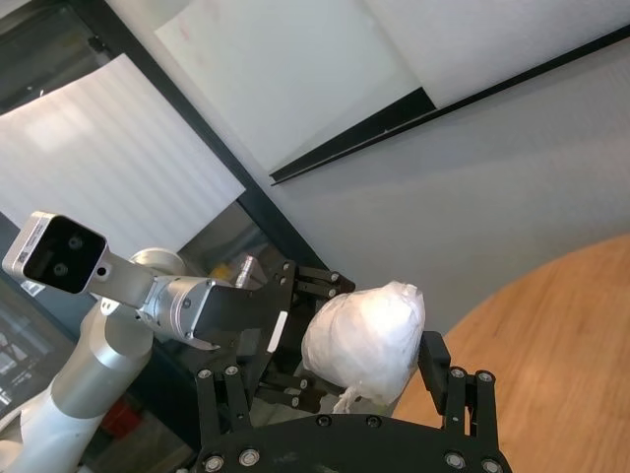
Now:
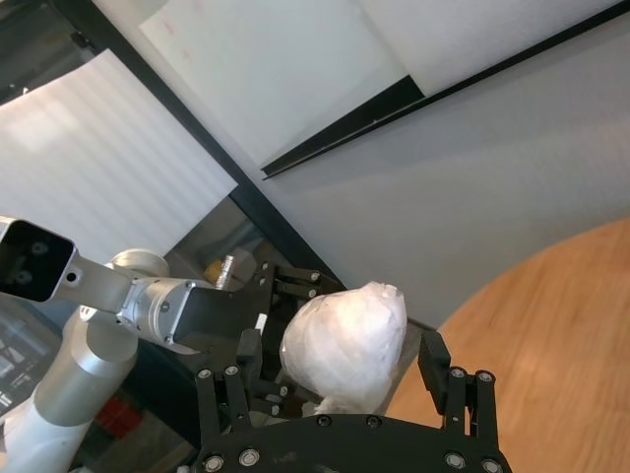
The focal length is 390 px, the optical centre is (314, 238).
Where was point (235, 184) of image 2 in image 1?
[243, 189]
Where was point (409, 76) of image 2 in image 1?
[421, 88]
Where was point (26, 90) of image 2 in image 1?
[42, 92]
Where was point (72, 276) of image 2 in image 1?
[102, 270]
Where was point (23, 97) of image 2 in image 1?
[39, 99]
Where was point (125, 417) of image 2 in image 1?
[125, 418]
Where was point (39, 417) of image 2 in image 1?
[56, 408]
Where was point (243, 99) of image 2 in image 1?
[255, 105]
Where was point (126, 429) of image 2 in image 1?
[125, 430]
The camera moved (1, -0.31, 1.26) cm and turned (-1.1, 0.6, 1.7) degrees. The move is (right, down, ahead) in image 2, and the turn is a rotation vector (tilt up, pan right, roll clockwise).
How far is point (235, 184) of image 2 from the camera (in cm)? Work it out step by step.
Same point in image 1: (243, 189)
Lens distortion: small
Corrected for the turn = (243, 189) rotated by (1.1, -0.6, -1.7) degrees = (237, 183)
Disparity in x = 237 - 235 = 2 px, too small to triangulate
Depth by eye: about 226.0 cm
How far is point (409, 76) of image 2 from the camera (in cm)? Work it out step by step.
Same point in image 1: (421, 88)
Lens distortion: small
Corrected for the turn = (421, 88) rotated by (1.1, -0.6, -1.7) degrees = (413, 77)
Disparity in x = 413 - 409 = 4 px, too small to triangulate
Depth by eye: about 65.0 cm
